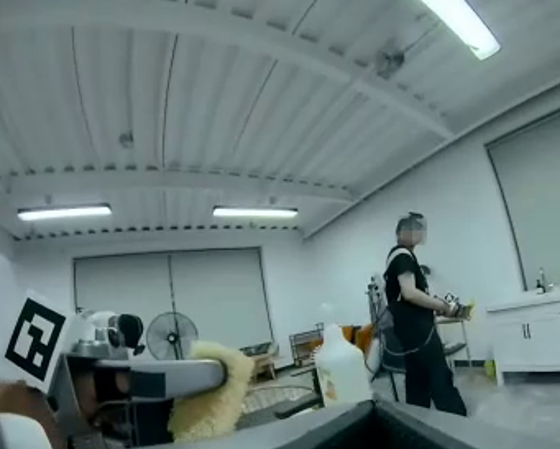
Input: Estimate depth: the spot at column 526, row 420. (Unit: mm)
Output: 732 millimeters
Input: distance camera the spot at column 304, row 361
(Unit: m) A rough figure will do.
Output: 4.30 meters
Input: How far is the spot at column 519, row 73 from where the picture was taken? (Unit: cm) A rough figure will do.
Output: 159 centimeters
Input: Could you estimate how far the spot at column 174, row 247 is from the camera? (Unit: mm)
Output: 4750 millimeters
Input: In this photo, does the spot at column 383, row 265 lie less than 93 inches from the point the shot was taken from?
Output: No
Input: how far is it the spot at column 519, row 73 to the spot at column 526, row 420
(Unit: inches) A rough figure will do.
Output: 122 inches
